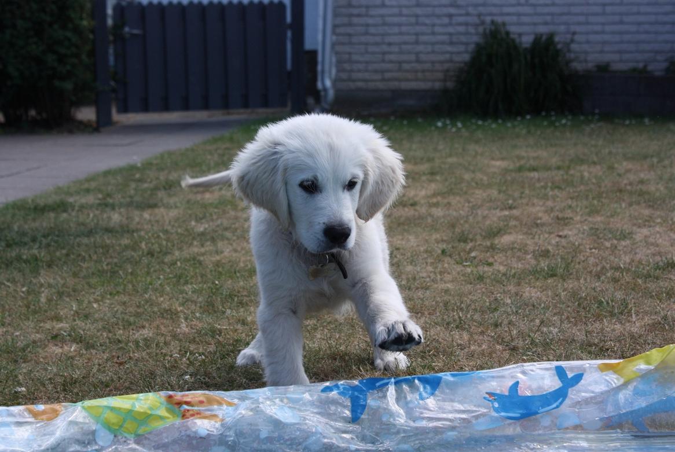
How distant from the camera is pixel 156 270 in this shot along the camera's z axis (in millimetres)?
4566

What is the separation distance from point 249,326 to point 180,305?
17.1 inches

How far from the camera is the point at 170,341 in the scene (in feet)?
11.5

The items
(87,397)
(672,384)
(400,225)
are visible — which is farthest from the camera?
(400,225)

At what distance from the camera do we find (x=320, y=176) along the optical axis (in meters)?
2.86

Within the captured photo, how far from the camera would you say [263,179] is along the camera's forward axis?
3002 mm

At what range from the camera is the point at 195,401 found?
2412mm

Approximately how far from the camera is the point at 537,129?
415 inches

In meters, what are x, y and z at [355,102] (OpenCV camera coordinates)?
(0.31, -2.10, 13.48)

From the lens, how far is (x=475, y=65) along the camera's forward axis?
1263 centimetres

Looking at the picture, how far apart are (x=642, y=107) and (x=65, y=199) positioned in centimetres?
899

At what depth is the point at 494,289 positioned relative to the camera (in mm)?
4059

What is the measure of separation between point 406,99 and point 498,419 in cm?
1143

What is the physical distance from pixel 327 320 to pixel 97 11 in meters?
9.26

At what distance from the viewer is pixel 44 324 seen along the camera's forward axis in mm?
3725

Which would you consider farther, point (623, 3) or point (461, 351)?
point (623, 3)

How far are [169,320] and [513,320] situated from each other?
161 centimetres

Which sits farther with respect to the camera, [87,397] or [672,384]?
[87,397]

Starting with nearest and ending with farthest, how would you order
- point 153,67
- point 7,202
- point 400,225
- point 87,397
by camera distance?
point 87,397, point 400,225, point 7,202, point 153,67

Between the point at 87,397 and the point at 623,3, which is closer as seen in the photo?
the point at 87,397

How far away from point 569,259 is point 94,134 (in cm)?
892

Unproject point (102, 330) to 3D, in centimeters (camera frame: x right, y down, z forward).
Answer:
(-108, 48, 364)

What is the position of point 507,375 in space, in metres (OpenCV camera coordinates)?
(0.54, 0.47, 2.51)
